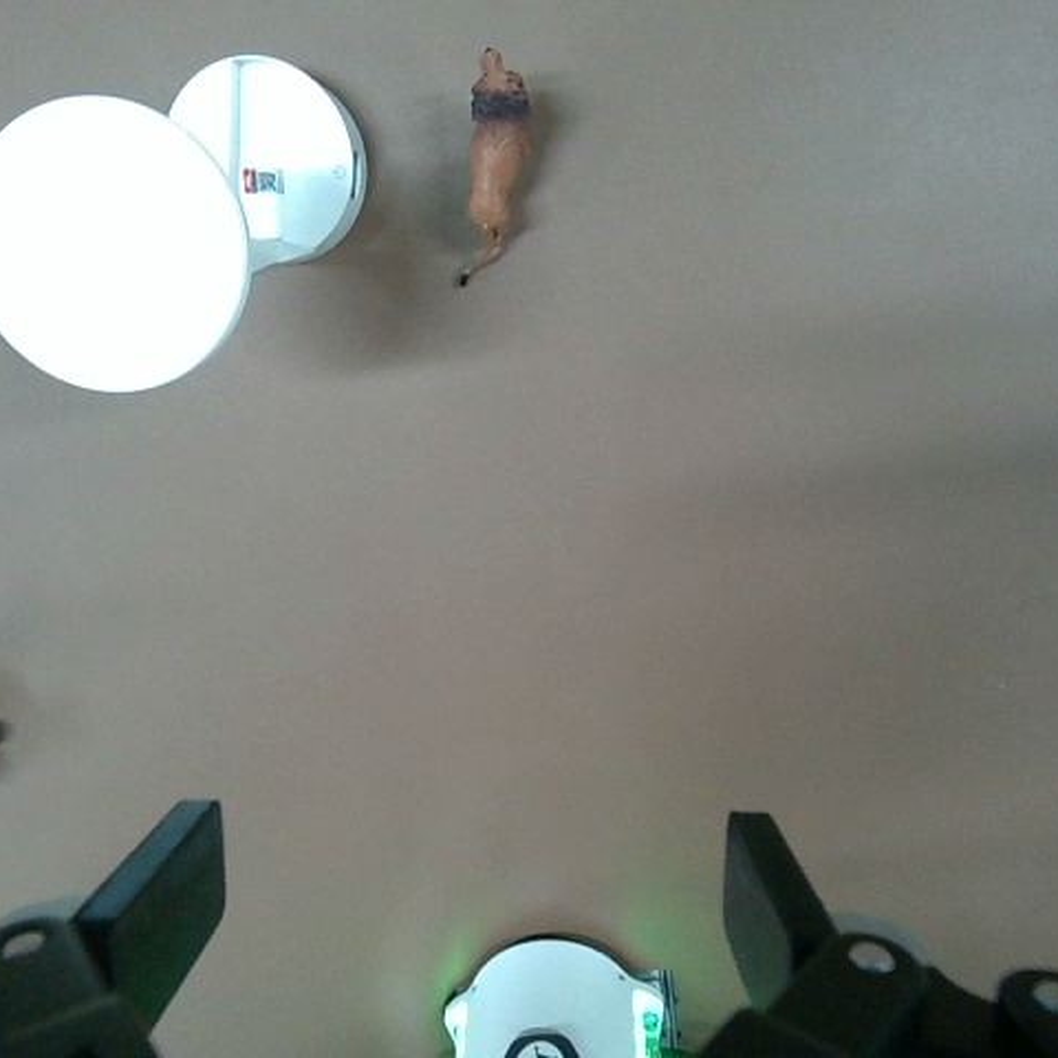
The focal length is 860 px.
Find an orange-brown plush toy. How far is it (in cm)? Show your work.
Position in the image: (501, 148)
Edges: (488, 263), (504, 67)
Span in the image = sqrt((504 - 488)^2 + (263 - 67)^2) = 197 px
Real span ≈ 12.0 cm
Distance from the camera = focal length * real span / span in the image = 860 * 12.0 / 197 = 52.4 cm
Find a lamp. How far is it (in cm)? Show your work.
Position in the image: (122, 221)
Edges: (66, 100), (244, 302)
Span in the image = sqrt((244 - 66)^2 + (302 - 100)^2) = 269 px
Real span ≈ 10.3 cm
Distance from the camera = focal length * real span / span in the image = 860 * 10.3 / 269 = 32.9 cm
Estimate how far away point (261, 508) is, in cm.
61.6
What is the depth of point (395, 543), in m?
0.619
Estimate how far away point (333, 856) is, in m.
0.705
